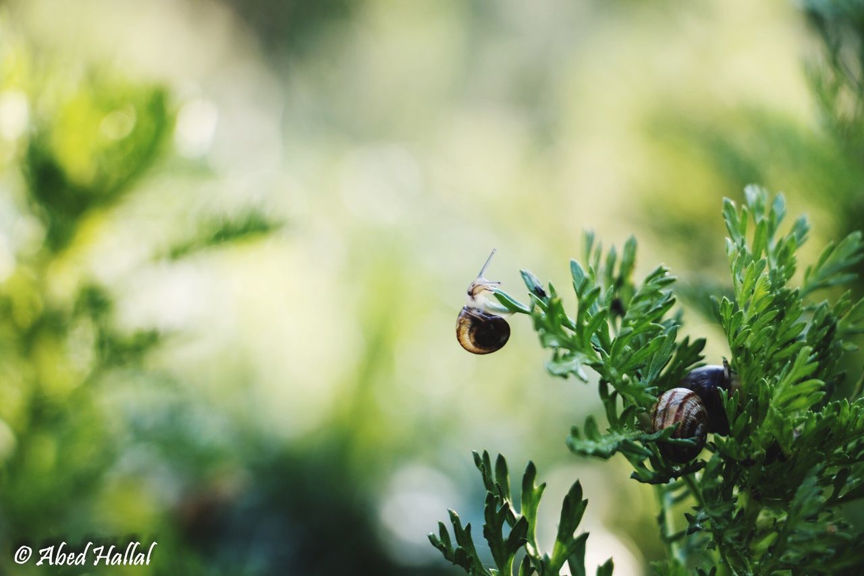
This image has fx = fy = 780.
Q: Report the depth value at the plant sprig at (517, 529).
(A) 16.8 centimetres
(B) 29.7 centimetres
A: (A)
Q: Could you work out the distance between the plant sprig at (517, 529) and the dark brown shell at (688, 419)?
(A) 4.3 centimetres
(B) 2.2 centimetres
A: (A)
Q: Does the gap between the lens and the dark brown shell at (688, 419) exceed 30 centimetres?
(A) No
(B) Yes
A: (A)
Q: Let me check the distance from the point at (834, 456) to the point at (788, 432).
A: 1.6 centimetres
Q: The point at (788, 432) — depth?
(A) 24.4 centimetres
(B) 37.8 centimetres
(C) 15.7 centimetres
(D) 58.8 centimetres
A: (C)
Q: From this vantage point, how far off is the point at (834, 456)?
(A) 16.4 centimetres
(B) 34.5 centimetres
A: (A)
